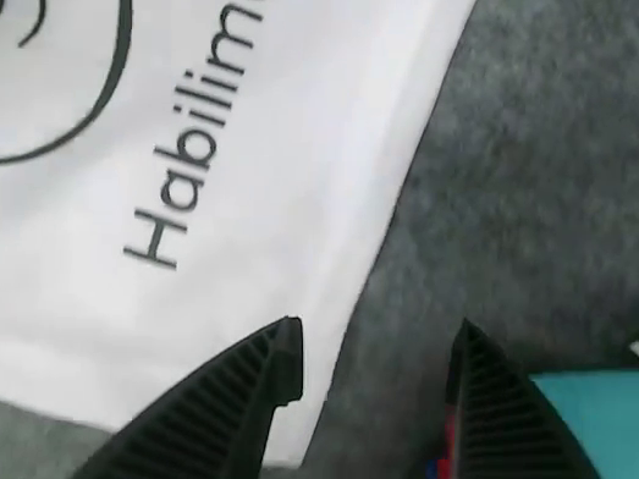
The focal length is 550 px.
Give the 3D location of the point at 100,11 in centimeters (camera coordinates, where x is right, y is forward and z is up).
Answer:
(-6.9, 17.9, 7.2)

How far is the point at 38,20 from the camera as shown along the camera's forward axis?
0.586 ft

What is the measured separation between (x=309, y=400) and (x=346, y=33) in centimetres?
13.9

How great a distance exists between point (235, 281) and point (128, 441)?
0.378 ft

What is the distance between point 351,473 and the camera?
0.754 feet

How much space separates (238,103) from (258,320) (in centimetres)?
8.0

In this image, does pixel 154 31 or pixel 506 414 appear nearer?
pixel 506 414

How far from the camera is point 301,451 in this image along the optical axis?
0.225m

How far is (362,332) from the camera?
21.5 cm

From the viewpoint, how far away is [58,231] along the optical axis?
0.636 ft

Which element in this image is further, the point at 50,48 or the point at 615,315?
the point at 615,315

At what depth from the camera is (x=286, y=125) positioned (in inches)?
7.60

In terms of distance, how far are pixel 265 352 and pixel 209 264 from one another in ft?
0.291

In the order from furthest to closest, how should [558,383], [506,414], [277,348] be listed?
1. [558,383]
2. [277,348]
3. [506,414]

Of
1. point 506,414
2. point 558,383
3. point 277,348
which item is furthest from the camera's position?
point 558,383

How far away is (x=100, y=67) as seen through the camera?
183 millimetres

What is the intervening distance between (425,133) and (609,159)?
7.3 cm

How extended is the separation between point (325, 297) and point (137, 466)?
0.128 m

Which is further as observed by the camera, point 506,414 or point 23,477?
point 23,477

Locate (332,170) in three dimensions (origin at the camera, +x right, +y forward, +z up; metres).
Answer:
(0.005, 0.198, 0.025)

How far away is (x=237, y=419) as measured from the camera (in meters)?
0.098

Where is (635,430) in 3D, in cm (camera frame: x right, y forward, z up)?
(9.8, 16.7, -5.9)

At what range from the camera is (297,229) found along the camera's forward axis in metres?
0.202
